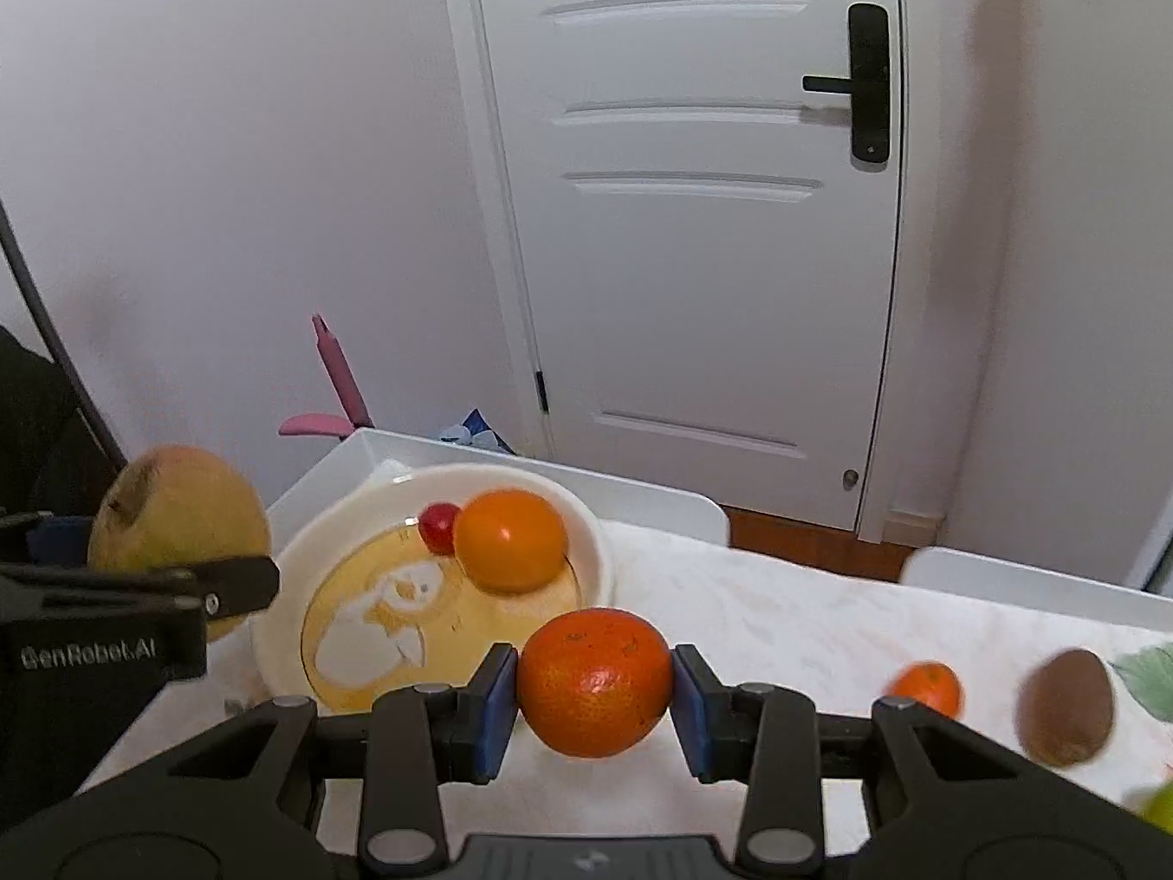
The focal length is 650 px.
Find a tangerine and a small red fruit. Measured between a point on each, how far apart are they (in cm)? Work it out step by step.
Tangerine: at (597, 668), depth ≈ 12.1 cm
Small red fruit: at (438, 519), depth ≈ 37.3 cm
Offset across the image ≈ 9.3 cm
Depth offset = 37.3 - 12.1 = 25.2 cm
Total distance = sqrt(offset across the image^2 + depth offset^2) = sqrt(9.3^2 + 25.2^2) = 26.9 cm
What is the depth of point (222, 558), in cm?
17.7
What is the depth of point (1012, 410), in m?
0.759
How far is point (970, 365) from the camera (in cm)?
101.5
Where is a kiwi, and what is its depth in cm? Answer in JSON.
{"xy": [1068, 695], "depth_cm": 22.9}
